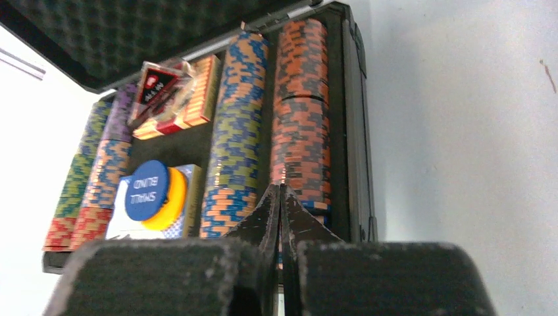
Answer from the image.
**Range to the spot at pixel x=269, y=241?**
Maybe 7.9 cm.

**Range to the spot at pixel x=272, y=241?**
Maybe 8.0 cm.

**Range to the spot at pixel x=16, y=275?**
Maybe 41.1 cm.

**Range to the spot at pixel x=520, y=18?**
Maybe 19.6 cm.

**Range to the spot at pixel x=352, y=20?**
Maybe 21.1 cm.

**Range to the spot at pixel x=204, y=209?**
Maybe 18.4 cm.

